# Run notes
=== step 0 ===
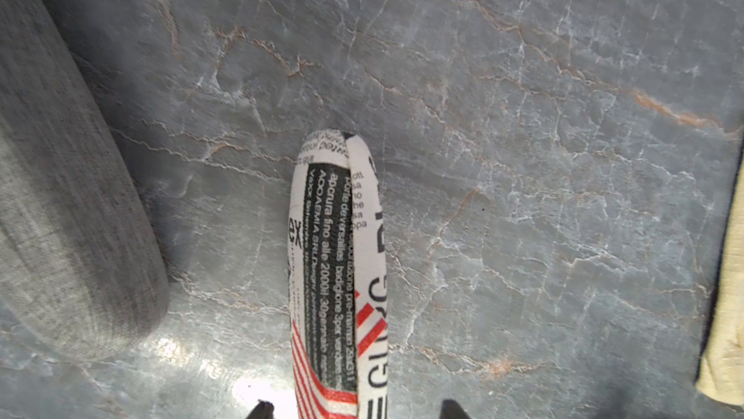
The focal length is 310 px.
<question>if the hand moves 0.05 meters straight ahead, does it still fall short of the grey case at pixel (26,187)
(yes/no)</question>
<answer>No</answer>
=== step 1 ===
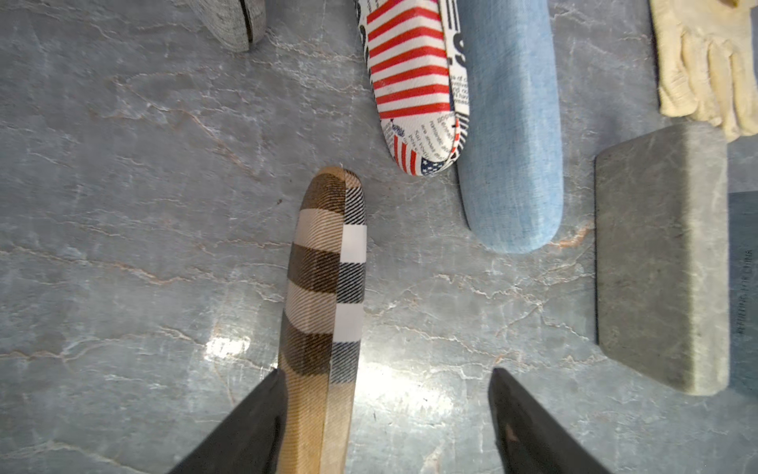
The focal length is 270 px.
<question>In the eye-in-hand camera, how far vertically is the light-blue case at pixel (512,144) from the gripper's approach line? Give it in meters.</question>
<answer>up: 0.064</answer>
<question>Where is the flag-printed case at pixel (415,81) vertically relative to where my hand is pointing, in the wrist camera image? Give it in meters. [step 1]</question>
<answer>up: 0.091</answer>
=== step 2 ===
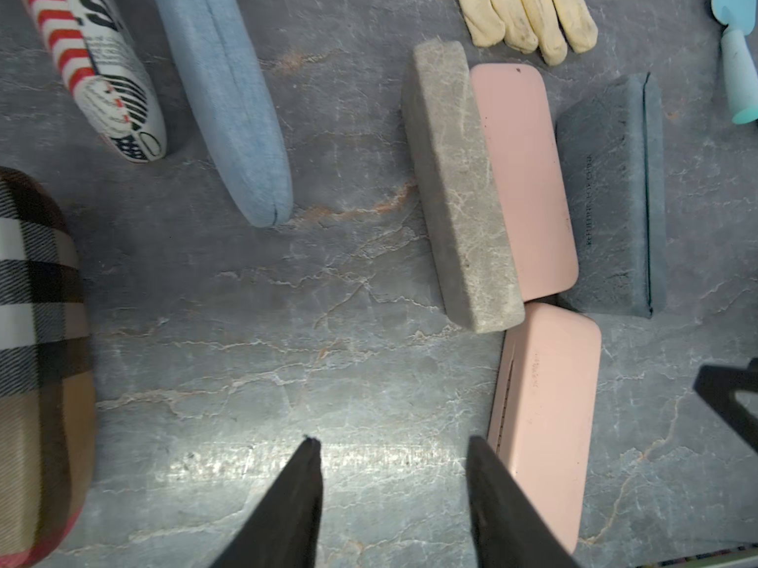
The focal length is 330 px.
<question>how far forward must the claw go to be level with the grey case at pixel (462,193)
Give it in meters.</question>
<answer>0.121</answer>
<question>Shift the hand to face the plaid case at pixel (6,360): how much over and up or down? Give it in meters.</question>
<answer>left: 0.146; up: 0.001</answer>
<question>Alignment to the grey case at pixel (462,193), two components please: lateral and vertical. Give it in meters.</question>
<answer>right: 0.043; up: 0.040</answer>
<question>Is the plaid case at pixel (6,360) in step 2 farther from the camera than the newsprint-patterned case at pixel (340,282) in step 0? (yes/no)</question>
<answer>Yes</answer>
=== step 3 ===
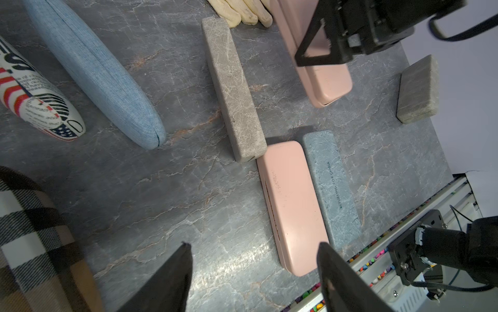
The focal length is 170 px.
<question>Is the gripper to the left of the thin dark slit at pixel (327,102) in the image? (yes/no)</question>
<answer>Yes</answer>
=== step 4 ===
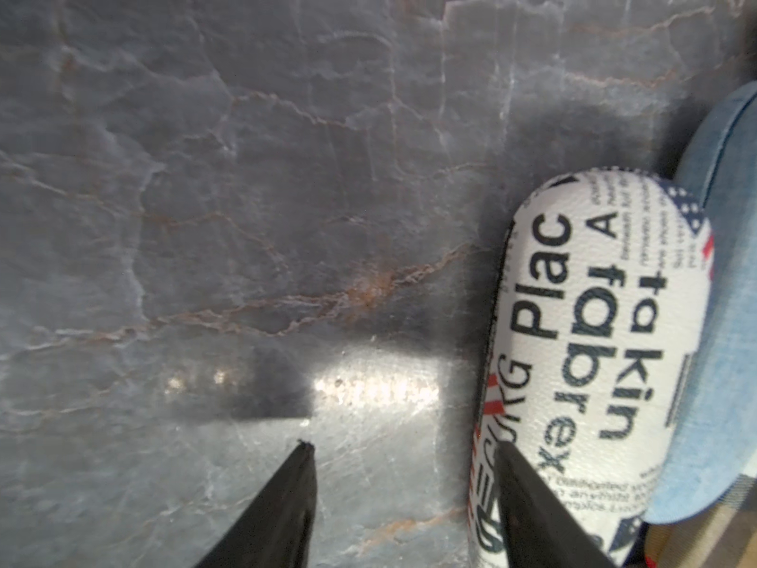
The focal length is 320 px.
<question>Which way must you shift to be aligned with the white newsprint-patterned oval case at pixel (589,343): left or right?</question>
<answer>right</answer>
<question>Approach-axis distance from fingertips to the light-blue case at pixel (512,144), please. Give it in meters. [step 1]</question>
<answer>0.085</answer>
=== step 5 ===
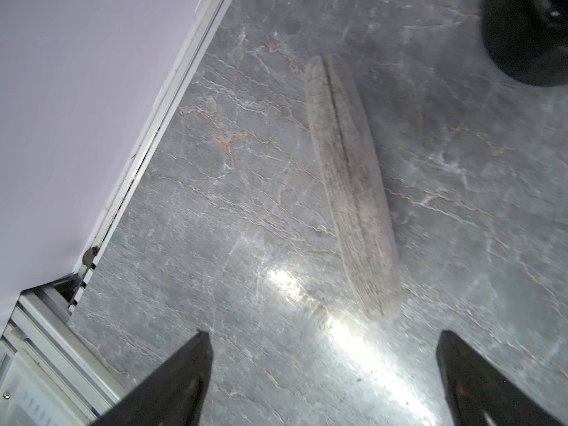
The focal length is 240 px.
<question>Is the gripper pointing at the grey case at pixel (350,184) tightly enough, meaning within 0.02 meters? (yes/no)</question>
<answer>No</answer>
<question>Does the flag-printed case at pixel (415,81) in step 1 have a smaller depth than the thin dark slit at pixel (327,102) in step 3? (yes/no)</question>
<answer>Yes</answer>
